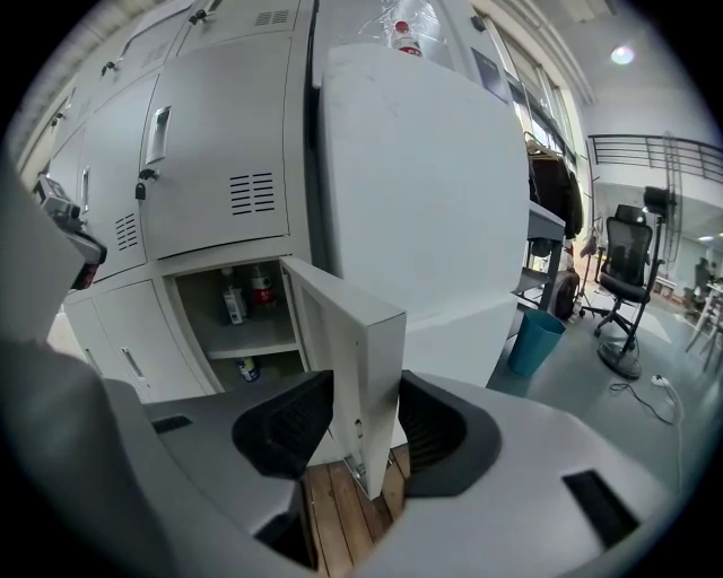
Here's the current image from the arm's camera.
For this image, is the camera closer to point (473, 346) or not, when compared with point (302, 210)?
No
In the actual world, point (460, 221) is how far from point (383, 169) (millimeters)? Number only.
166
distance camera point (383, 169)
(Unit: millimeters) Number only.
210
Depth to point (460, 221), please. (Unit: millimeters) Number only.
271
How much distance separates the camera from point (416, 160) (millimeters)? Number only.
216
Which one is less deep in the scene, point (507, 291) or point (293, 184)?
point (293, 184)
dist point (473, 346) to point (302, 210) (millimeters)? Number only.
482
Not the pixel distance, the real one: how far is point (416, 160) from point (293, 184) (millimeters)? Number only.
193
